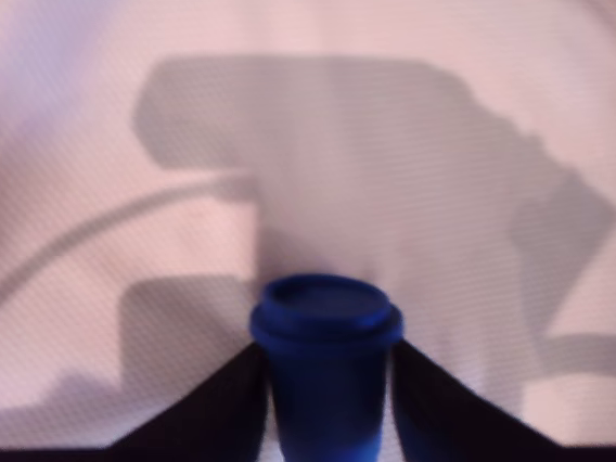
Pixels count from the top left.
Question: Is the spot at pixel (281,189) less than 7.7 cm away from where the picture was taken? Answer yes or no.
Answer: no

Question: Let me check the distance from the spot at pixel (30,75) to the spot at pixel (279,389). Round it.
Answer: 9 cm

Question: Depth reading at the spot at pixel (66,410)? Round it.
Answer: 11 cm

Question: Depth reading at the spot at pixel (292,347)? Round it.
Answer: 10 cm

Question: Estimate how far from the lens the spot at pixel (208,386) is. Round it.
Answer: 10 cm

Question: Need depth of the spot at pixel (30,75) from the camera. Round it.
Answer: 11 cm

